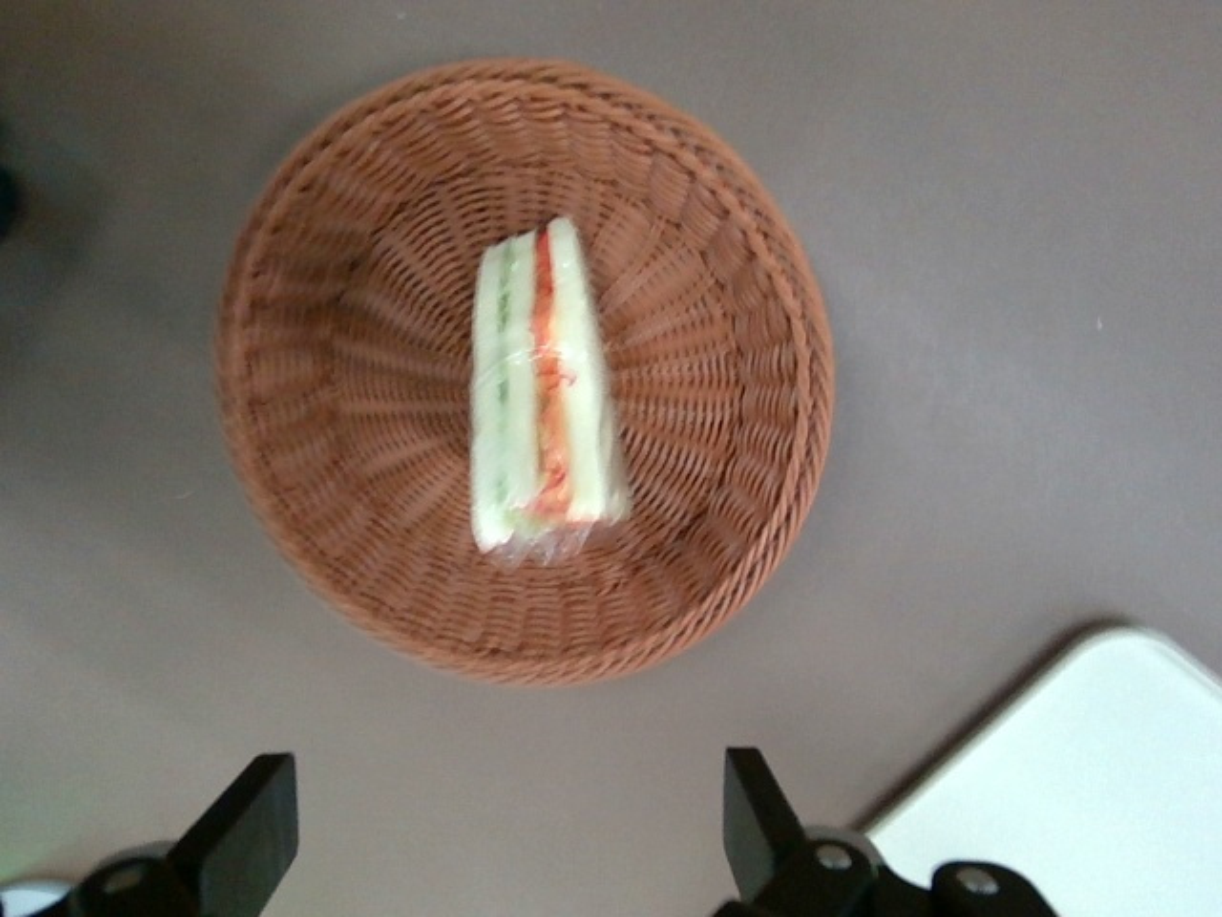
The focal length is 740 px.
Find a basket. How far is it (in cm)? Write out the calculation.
Location: (737, 537)
Opposite edges: (255, 210), (795, 534)
Size in the image = √((795 − 255)² + (534 − 210)²) = 630 px
Physical size ≈ 28.5 cm
Depth = focal length × physical size ÷ size in the image = 740 × 28.5 ÷ 630 = 33.5 cm
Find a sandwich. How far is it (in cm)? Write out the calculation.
Location: (545, 392)
Opposite edges: (470, 400), (608, 380)
Size in the image = √((608 − 470)² + (400 − 380)²) = 139 px
Physical size ≈ 5.8 cm
Depth = focal length × physical size ÷ size in the image = 740 × 5.8 ÷ 139 = 30.9 cm
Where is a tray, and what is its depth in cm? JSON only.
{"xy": [1087, 782], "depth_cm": 42.3}
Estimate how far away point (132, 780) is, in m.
0.495
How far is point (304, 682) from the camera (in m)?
0.459
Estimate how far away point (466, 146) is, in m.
0.335
